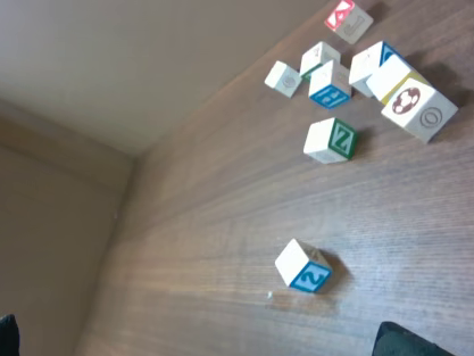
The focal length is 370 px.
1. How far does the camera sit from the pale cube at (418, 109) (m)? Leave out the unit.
0.254
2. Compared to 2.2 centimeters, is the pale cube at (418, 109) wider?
Yes
